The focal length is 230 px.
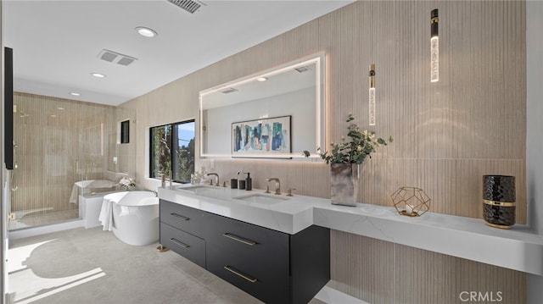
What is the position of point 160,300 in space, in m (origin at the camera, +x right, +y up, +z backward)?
(-0.98, -1.32, -2.01)

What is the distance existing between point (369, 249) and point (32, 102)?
560cm

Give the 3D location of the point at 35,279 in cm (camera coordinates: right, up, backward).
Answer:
(-246, -133, -236)

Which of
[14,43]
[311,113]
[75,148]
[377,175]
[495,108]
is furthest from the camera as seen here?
[75,148]

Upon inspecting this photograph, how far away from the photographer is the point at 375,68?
5.79 feet

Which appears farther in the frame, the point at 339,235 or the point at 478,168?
the point at 339,235

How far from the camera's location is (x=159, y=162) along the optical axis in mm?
4219

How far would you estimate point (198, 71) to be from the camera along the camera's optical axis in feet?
10.9

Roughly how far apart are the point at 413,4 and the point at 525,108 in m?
0.96

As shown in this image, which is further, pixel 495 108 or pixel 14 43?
pixel 14 43

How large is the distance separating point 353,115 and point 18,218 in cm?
536

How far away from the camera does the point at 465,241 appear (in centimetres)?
117

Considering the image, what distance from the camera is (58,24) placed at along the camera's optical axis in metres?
2.16

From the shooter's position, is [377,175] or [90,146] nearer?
[377,175]

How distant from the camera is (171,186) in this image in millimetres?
2793

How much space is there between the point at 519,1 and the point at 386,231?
151 centimetres

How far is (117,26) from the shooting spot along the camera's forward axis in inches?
86.7

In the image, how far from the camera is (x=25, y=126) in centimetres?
384

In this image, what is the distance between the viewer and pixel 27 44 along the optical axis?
2523 millimetres

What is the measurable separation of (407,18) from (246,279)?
2.29 metres

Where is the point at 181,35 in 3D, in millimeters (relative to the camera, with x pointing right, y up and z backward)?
(-952, 1225, -2389)

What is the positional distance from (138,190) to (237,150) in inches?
117

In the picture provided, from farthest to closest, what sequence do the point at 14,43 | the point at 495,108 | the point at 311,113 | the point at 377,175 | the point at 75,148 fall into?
the point at 75,148, the point at 14,43, the point at 311,113, the point at 377,175, the point at 495,108
